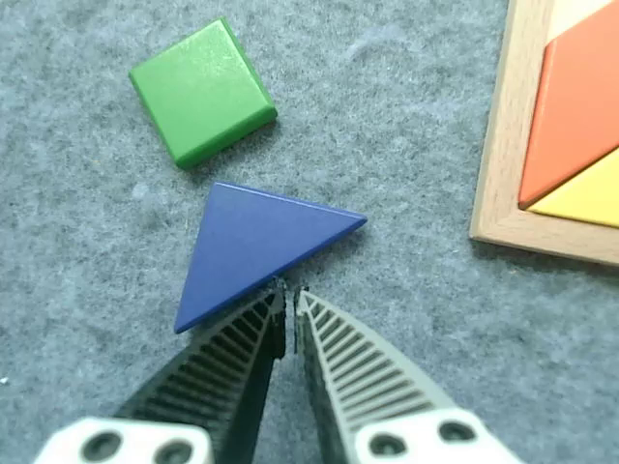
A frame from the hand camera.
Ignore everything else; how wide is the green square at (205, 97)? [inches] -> Probably around 1.4 inches.
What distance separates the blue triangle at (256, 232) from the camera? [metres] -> About 0.127 metres.
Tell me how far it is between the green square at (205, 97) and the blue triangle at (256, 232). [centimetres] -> Close to 4.5 centimetres.
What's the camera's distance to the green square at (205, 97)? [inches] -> Its depth is about 5.3 inches.
